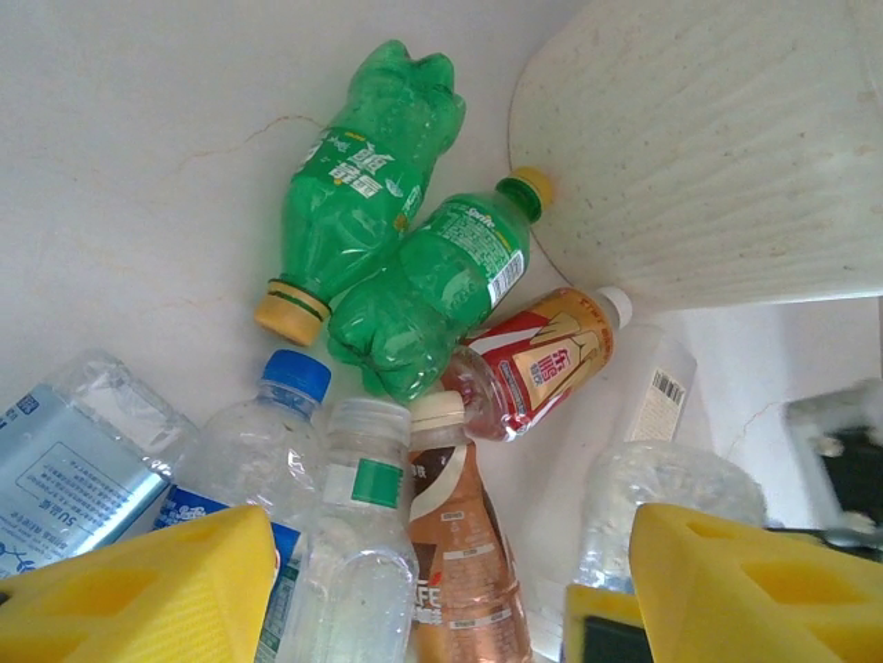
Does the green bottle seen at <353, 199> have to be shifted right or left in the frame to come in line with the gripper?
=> Right.
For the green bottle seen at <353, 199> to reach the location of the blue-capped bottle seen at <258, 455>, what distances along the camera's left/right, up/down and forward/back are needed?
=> Left: 1.4 in / down: 4.3 in / back: 0.9 in.
